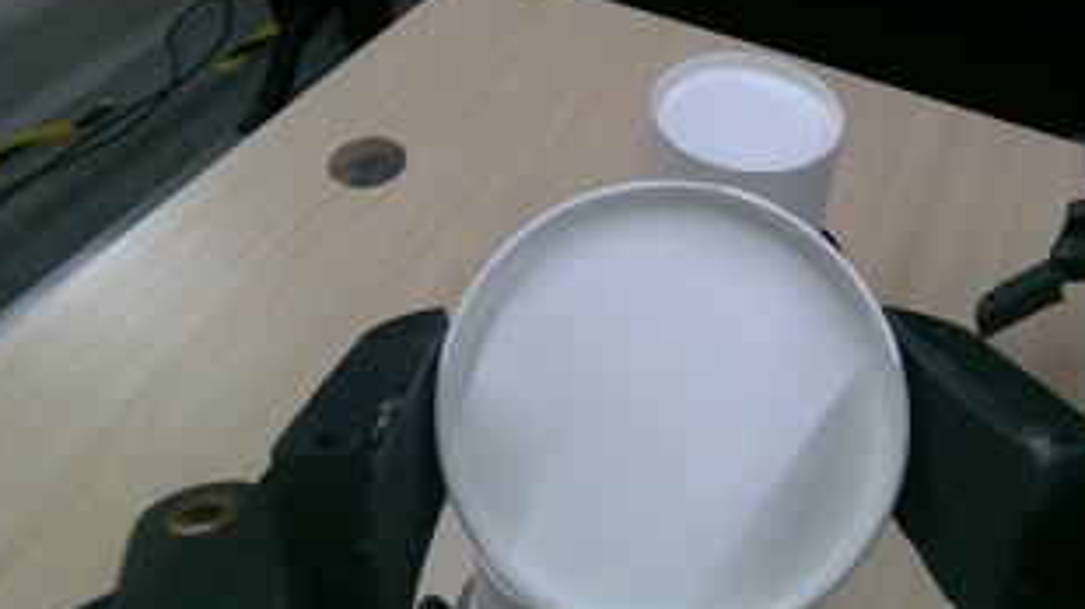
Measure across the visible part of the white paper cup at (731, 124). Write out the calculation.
True size ≈ 5.2 cm
Endpoints: (653, 102), (835, 155)
Size in pixels = √((835 - 653)² + (155 - 102)²) = 190 px
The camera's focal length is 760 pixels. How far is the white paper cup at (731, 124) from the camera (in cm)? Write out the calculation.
Distance from the camera = focal length · true size / size in pixels = 760 · 5.2 / 190 = 20.8 cm
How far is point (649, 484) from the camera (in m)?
0.088
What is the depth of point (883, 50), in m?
0.801
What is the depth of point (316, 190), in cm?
46.9
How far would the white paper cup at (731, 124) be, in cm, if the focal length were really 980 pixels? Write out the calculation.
Distance from the camera = focal length · true size / size in pixels = 980 · 5.2 / 190 = 26.8 cm
